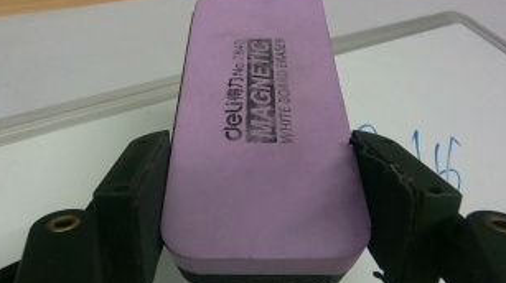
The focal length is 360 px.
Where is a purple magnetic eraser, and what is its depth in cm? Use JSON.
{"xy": [266, 216], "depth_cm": 8.0}
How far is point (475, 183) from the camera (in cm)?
20.8
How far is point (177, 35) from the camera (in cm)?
26.7
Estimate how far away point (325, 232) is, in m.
0.079
